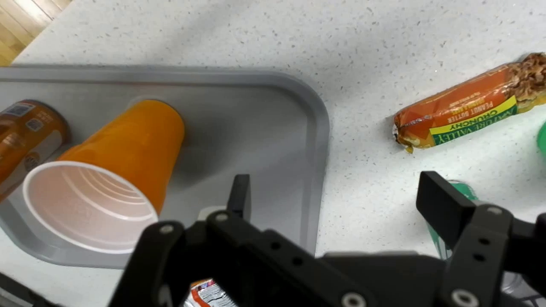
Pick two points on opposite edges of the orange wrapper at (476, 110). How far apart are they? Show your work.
Real size ≈ 4.2 cm
Endpoints: (464, 81), (483, 127)
Size in the image = √((483 − 464)² + (127 − 81)²) = 50 px
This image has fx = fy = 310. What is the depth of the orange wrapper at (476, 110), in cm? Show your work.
Depth = focal length × real size ÷ size in the image = 310 × 4.2 ÷ 50 = 26.0 cm
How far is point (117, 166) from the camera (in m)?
0.205
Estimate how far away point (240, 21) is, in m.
0.253
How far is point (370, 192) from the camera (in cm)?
35.5
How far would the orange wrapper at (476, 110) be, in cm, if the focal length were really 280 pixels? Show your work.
Depth = focal length × real size ÷ size in the image = 280 × 4.2 ÷ 50 = 23.5 cm
